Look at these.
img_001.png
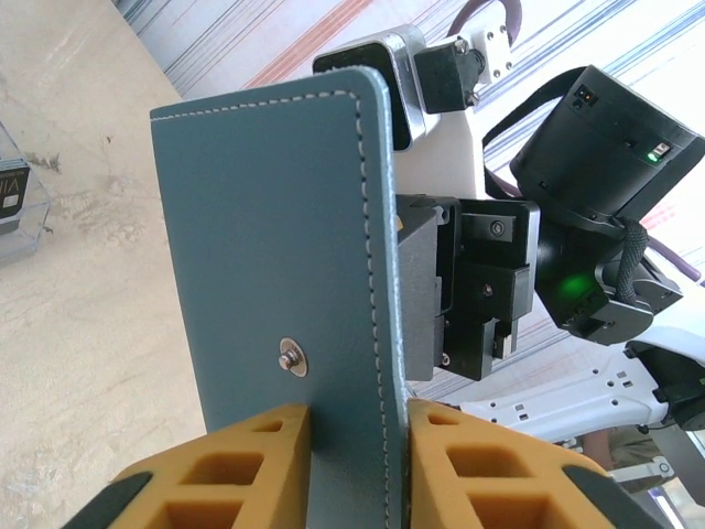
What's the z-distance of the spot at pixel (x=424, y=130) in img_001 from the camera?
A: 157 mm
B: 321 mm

A

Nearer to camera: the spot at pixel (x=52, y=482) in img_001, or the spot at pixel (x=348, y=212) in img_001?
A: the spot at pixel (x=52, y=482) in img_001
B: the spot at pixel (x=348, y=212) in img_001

B

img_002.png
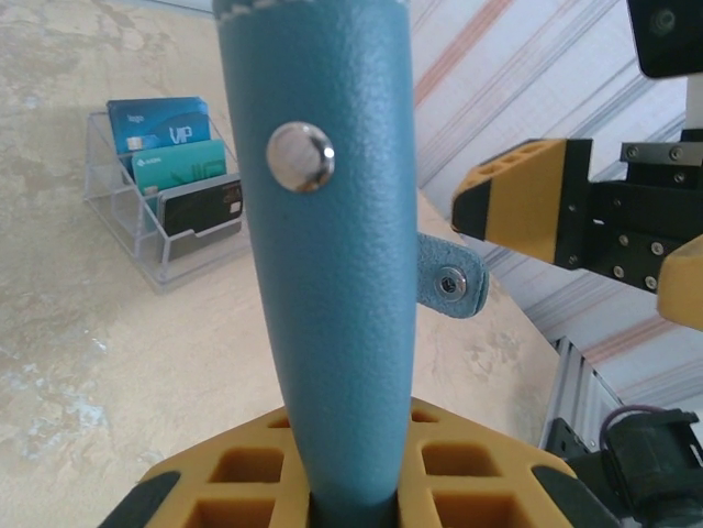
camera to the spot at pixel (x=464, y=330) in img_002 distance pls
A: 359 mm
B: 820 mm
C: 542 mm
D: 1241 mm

C

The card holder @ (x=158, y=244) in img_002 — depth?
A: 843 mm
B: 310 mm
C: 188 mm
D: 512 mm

B

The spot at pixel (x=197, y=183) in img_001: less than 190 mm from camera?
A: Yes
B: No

A

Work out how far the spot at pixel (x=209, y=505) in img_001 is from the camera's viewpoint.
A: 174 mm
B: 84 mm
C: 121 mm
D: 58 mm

D

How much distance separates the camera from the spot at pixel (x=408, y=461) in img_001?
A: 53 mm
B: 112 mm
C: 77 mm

C

